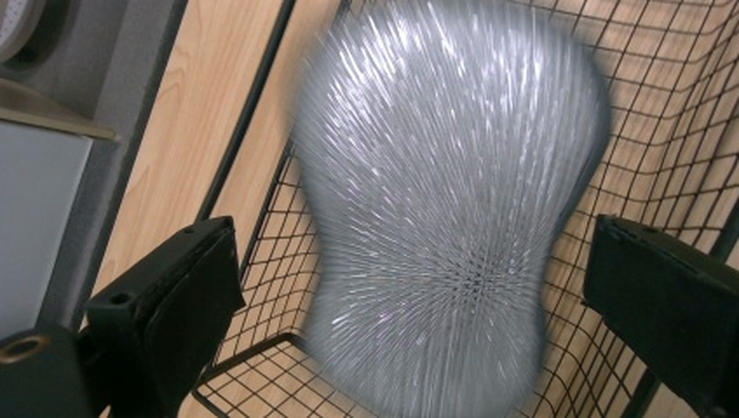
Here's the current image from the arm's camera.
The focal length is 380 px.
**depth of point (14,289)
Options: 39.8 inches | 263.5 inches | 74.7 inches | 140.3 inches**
39.8 inches

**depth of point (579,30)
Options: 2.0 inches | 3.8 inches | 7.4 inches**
7.4 inches

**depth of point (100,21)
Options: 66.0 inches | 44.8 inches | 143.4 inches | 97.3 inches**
44.8 inches

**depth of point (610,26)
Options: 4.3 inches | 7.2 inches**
7.2 inches

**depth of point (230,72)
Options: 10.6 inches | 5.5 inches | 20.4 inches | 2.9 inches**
10.6 inches

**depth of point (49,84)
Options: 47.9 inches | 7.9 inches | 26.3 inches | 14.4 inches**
47.9 inches

